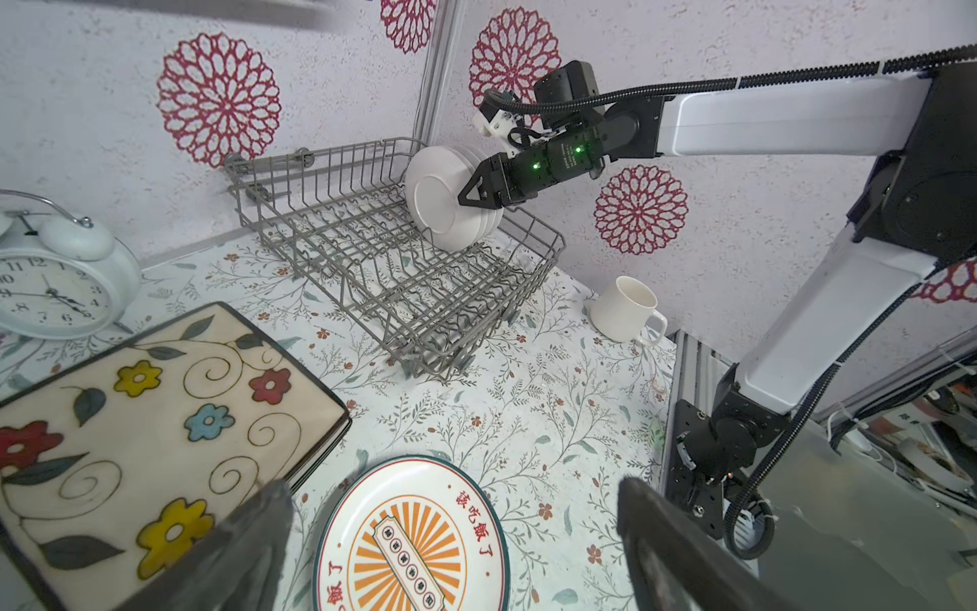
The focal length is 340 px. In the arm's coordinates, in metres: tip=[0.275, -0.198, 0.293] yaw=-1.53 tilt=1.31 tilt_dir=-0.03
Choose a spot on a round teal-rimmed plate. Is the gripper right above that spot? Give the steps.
Round teal-rimmed plate: at (412, 546)
Going straight down, the gripper lands: below the image
Gap right in the image ≈ 0.031 m
Gap up in the image ≈ 0.063 m
Image right, in the arm's axes = (cos(yaw), sin(yaw)) = (cos(-1.53), sin(-1.53)) = (0.041, -0.999)
Image up, in the arm's axes = (-sin(yaw), cos(yaw)) = (0.999, 0.041)
Move = gap right × image right + gap up × image up = 0.031 × (0.041, -0.999) + 0.063 × (0.999, 0.041) = (0.064, -0.028) m
New position = tip + move = (0.275, -0.198) + (0.064, -0.028) = (0.339, -0.226) m
Length of the move = √(0.064² + (-0.028)²) = 0.070 m
Lined up (within 0.02 m)? 0.070 ≥ 0.02, so no
